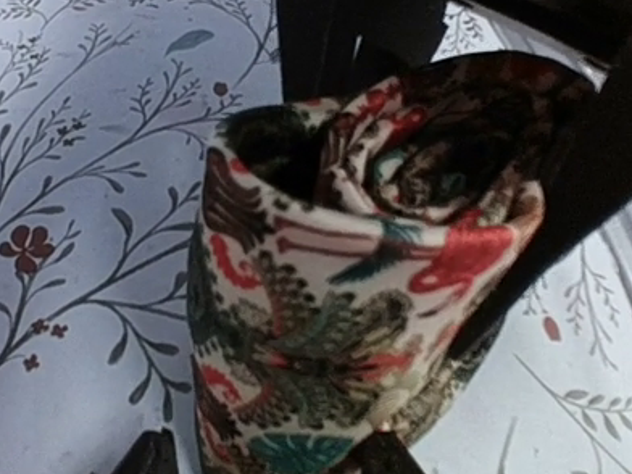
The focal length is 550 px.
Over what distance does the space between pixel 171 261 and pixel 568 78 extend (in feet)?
0.334

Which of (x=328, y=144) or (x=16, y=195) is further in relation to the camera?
(x=16, y=195)

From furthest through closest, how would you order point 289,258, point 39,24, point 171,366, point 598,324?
1. point 39,24
2. point 598,324
3. point 171,366
4. point 289,258

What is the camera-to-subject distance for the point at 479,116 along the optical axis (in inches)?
3.76

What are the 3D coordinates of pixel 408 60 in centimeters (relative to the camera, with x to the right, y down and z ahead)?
(2.3, -4.3, 13.0)

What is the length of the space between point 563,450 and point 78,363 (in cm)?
11.9

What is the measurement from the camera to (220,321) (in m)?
0.080

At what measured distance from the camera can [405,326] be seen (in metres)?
0.075

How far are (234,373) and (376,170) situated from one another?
0.042 metres

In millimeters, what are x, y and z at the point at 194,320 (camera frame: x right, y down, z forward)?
(-19, 14, 86)

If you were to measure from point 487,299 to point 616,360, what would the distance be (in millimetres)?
84

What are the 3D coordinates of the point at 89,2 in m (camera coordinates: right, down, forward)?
(-0.100, -0.103, 0.214)

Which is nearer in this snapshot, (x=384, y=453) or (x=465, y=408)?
(x=384, y=453)

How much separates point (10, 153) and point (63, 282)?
2.08 inches

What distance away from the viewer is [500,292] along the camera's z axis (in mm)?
93

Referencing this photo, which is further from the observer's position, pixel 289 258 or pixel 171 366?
pixel 171 366

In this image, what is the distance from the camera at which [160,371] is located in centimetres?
11.8

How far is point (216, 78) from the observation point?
0.635ft

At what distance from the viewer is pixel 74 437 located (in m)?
0.103

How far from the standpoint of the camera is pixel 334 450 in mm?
89

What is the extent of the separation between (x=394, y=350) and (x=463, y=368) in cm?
3.6

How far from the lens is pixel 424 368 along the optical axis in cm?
8.6

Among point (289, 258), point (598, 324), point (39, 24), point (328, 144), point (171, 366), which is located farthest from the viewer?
point (39, 24)
